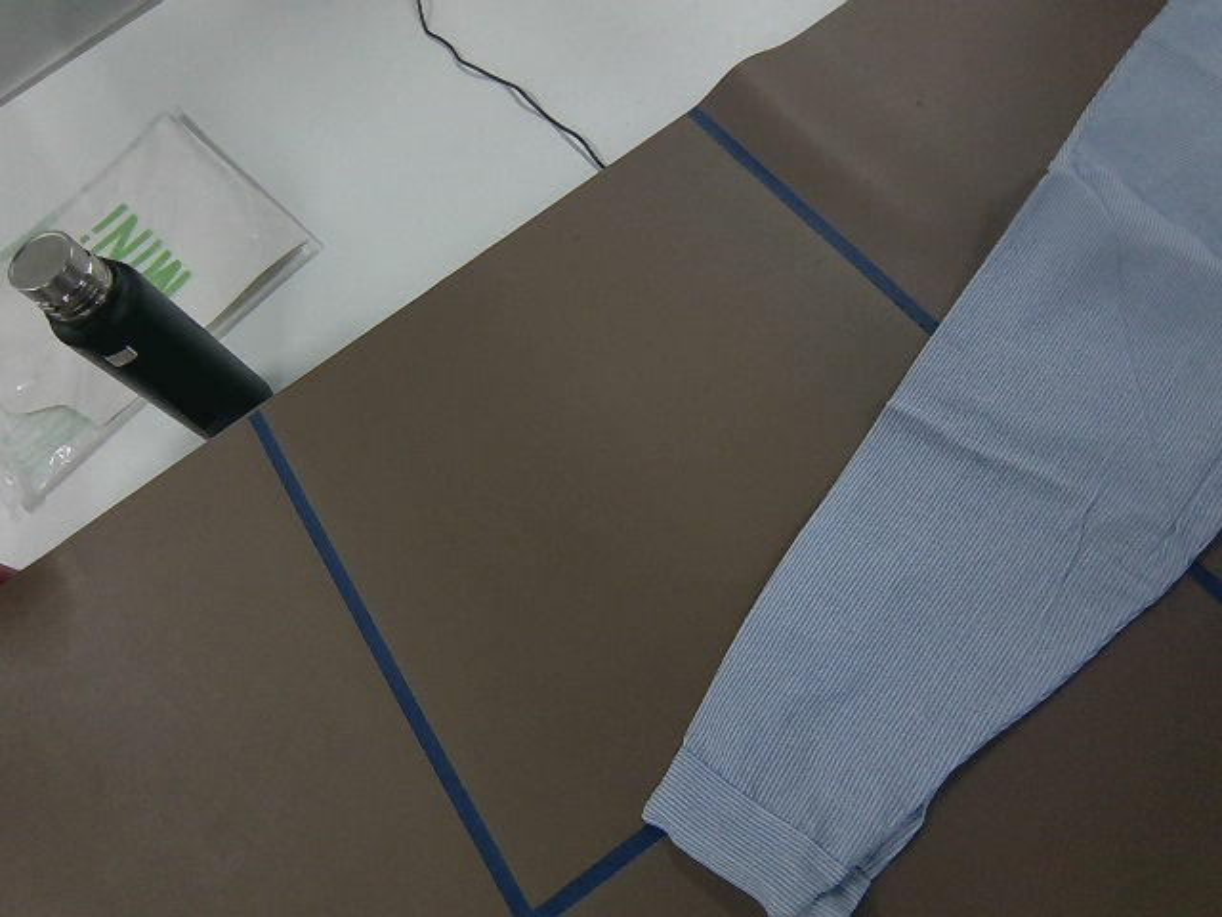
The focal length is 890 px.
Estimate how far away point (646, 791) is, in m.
0.490
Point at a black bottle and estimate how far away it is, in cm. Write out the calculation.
Location: (104, 310)
Edges: (109, 373), (163, 295)
Size in pixels = √((163 − 109)² + (373 − 295)²) = 95 px
True size ≈ 6.7 cm
Depth = focal length × true size ÷ size in pixels = 890 × 6.7 ÷ 95 = 62.8 cm
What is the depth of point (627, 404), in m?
0.589
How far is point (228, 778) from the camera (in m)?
0.541
